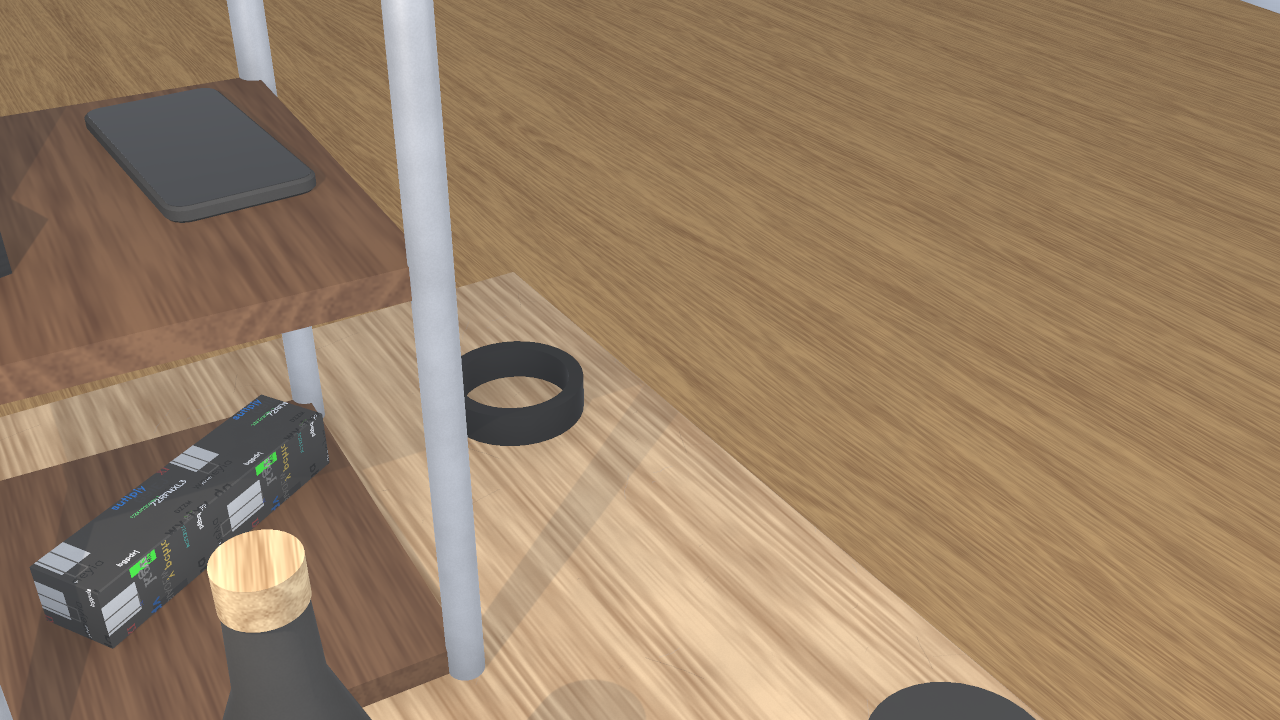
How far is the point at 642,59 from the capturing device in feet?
11.544

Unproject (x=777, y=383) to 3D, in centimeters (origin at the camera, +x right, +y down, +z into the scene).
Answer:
(23.1, 4.0, 212.5)

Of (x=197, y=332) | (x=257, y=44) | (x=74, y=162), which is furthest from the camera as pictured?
(x=257, y=44)

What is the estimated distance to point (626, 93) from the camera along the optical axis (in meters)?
3.290

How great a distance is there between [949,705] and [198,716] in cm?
37.8

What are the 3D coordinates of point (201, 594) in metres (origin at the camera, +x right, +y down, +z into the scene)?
(-0.242, 0.130, 0.698)

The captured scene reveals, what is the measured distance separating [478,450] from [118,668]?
269mm

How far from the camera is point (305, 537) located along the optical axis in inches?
29.14

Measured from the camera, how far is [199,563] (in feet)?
2.325

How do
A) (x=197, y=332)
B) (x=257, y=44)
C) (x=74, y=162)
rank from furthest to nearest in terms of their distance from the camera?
(x=257, y=44) > (x=74, y=162) > (x=197, y=332)

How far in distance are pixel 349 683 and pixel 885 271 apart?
6.423ft

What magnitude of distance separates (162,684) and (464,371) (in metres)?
0.314

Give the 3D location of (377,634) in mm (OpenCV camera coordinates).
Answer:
(-140, 146, 673)

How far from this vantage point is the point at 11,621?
2.229 ft

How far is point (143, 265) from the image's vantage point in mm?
542

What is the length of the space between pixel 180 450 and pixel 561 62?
2822 millimetres

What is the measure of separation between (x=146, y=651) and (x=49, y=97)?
2.973 meters

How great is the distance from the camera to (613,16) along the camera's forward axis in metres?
3.853

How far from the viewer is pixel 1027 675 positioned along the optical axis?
156.8cm

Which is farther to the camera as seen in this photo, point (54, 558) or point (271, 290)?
point (54, 558)

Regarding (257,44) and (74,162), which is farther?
(257,44)

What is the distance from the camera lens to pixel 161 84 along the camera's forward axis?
3317 millimetres
